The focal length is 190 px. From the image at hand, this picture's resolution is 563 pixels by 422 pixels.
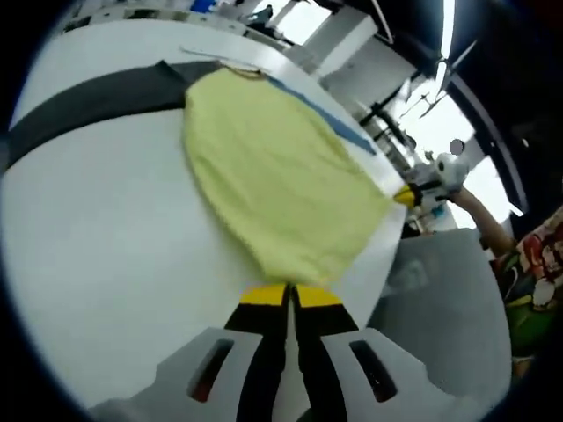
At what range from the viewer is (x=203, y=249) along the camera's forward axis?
116 mm

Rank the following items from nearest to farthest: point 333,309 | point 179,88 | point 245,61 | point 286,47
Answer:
point 333,309 → point 179,88 → point 245,61 → point 286,47

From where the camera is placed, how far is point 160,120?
144 mm

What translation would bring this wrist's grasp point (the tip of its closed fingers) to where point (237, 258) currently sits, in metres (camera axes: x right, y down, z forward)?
(-0.034, -0.013, 0.004)

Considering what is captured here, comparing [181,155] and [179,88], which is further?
[179,88]

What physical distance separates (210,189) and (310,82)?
32.03 inches

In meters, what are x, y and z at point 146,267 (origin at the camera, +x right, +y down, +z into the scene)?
(-0.087, 0.038, 0.085)

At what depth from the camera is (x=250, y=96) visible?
0.272 meters

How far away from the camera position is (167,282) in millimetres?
89

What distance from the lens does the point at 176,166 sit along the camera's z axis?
0.440 ft

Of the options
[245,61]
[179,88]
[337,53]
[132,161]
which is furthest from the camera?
[337,53]

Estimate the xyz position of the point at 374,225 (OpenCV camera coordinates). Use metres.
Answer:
(0.140, 0.032, 0.282)

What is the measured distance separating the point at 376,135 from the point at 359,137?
66.20 inches

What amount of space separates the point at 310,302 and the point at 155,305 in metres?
0.090

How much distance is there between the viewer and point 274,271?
12.9 cm

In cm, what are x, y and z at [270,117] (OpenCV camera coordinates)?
(-2.8, -13.9, 26.9)

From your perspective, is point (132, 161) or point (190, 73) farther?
point (190, 73)

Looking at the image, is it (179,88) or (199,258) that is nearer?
(199,258)

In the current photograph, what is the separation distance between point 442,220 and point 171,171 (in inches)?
169.36

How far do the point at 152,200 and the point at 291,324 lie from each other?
0.454 feet

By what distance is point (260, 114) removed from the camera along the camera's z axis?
25.5cm

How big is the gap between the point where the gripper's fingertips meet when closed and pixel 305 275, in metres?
0.021

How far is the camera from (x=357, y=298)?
0.582ft

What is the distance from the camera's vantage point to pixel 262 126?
239mm

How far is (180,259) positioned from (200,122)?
14.1 centimetres

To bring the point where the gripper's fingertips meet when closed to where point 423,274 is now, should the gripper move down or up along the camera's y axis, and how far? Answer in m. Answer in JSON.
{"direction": "down", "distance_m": 0.064}

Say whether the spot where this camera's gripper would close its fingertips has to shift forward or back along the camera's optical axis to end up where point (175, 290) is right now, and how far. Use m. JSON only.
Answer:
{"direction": "back", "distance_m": 0.034}
